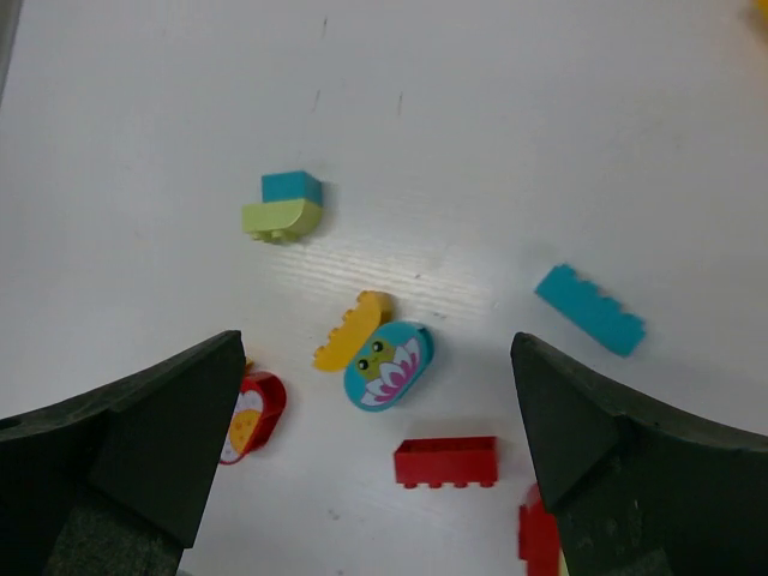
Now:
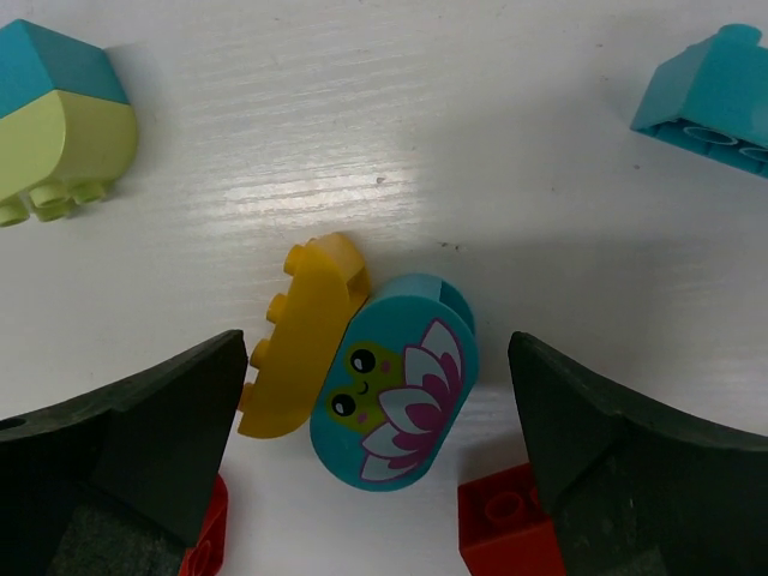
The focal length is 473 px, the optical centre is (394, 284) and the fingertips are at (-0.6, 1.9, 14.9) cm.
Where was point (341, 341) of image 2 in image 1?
[370, 336]
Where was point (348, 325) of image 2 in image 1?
[375, 330]
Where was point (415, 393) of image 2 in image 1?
[396, 367]
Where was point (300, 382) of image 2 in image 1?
[347, 349]
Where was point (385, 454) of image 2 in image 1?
[375, 392]
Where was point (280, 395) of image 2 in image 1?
[336, 353]
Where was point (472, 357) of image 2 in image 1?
[424, 357]
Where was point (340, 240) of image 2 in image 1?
[384, 294]
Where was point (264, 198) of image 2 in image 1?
[363, 266]
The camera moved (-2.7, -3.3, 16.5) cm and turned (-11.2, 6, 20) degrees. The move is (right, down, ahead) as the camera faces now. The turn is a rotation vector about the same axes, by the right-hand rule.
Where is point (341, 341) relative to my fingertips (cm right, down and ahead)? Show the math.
In image 1: (370, 336)
Lens distortion: small
Corrected for the turn = (370, 336) rotated by (11.2, -6, -20) degrees = (324, 259)
Disparity in y = 259 - 341 = -82 px
Pixels from centre = 259 - 284 = -25 px
Depth = (focal length * move down - pixels from centre * move ahead) / disparity = (473 * (-3.3) - (-25) * 16.5) / (-82) = (-1560.9 - (-412.5)) / (-82) = -1148.4 / (-82) = 14.0 cm
Right of the camera = (x - centre x) * depth / focal length = (341 - 394) * 14.0 / 473 = -1.6 cm
Down from the camera = (y - centre y) * depth / focal length = (341 - 284) * 14.0 / 473 = 1.7 cm
From the fingertips = (right, down, depth) - fingertips = (-1.6, 1.7, 14.0) - (-0.6, 1.9, 14.9) = (-1.0, -0.2, -0.9) cm
Between the fingers? yes
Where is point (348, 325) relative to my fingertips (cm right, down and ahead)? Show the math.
In image 1: (375, 330)
Lens distortion: small
Corrected for the turn = (375, 330) rotated by (11.2, -6, -20) degrees = (327, 251)
Disparity in y = 251 - 325 = -74 px
Pixels from centre = 251 - 284 = -33 px
Depth = (focal length * move down - pixels from centre * move ahead) / disparity = (473 * (-3.3) - (-33) * 16.5) / (-74) = (-1560.9 - (-544.5)) / (-74) = -1016.4 / (-74) = 13.7 cm
Right of the camera = (x - centre x) * depth / focal length = (348 - 394) * 13.7 / 473 = -1.3 cm
Down from the camera = (y - centre y) * depth / focal length = (325 - 284) * 13.7 / 473 = 1.2 cm
From the fingertips = (right, down, depth) - fingertips = (-1.3, 1.2, 13.7) - (-0.6, 1.9, 14.9) = (-0.7, -0.7, -1.2) cm
Between the fingers? maybe
